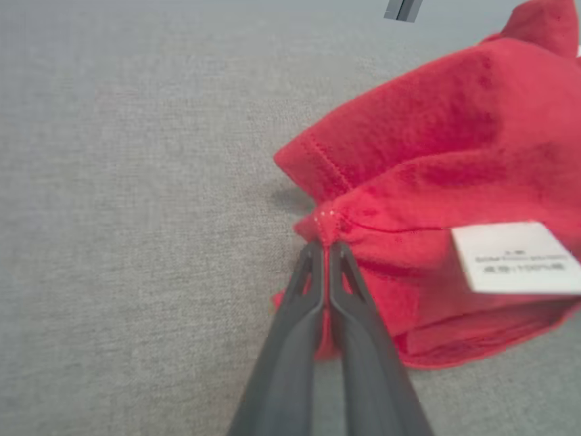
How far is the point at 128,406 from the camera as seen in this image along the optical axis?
10.2 cm

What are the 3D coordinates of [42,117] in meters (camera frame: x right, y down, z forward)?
(-0.113, -0.046, 0.161)

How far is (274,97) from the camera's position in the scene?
0.624ft

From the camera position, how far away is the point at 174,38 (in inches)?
8.67

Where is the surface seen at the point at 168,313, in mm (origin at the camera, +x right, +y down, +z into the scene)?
(-40, 32, 116)

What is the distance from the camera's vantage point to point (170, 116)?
0.17 meters

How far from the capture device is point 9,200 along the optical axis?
0.13 metres

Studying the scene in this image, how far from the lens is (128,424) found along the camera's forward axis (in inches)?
3.92

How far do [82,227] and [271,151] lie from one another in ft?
0.27

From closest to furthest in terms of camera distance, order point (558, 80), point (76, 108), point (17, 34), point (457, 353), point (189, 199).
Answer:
point (558, 80) → point (457, 353) → point (189, 199) → point (76, 108) → point (17, 34)

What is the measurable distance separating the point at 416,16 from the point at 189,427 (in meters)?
0.74

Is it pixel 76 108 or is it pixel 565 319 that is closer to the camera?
pixel 565 319

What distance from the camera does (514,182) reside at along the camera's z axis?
0.09 m

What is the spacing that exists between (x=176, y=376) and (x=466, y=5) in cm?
77.9

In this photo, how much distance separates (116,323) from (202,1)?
0.811 ft

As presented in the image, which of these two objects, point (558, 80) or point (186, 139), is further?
point (186, 139)

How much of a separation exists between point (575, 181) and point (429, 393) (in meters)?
0.08

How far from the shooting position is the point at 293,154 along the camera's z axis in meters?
0.12

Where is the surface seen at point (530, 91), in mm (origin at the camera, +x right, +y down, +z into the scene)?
(72, -38, 89)

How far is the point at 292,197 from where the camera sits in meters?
0.15

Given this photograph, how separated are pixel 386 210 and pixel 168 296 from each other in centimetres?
7.9

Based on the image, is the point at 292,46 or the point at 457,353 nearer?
the point at 457,353

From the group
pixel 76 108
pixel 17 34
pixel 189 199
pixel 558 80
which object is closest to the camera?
pixel 558 80
